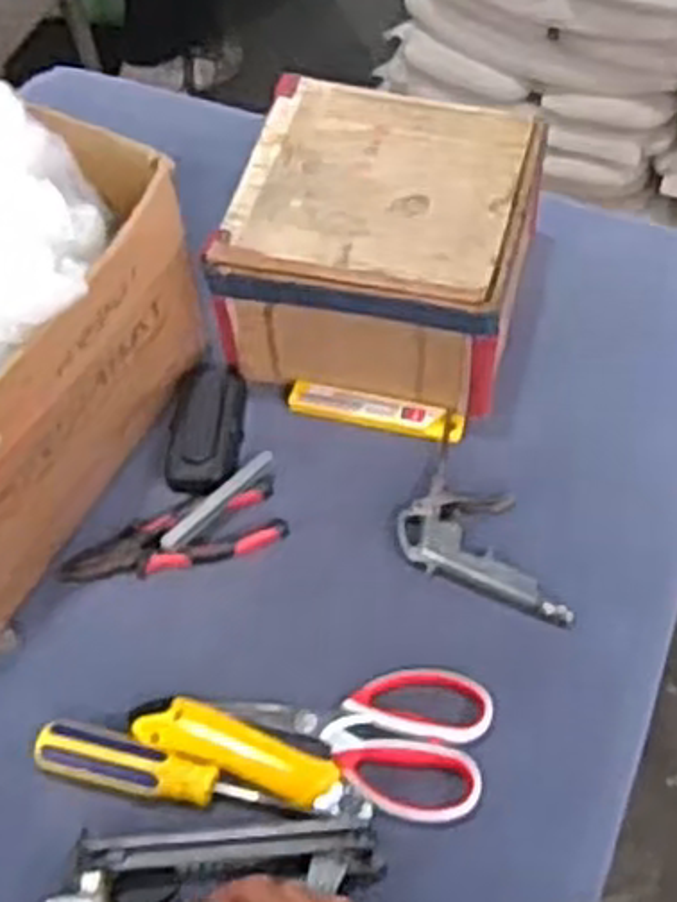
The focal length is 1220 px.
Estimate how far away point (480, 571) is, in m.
0.87
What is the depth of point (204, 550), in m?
0.86
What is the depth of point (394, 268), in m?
0.89
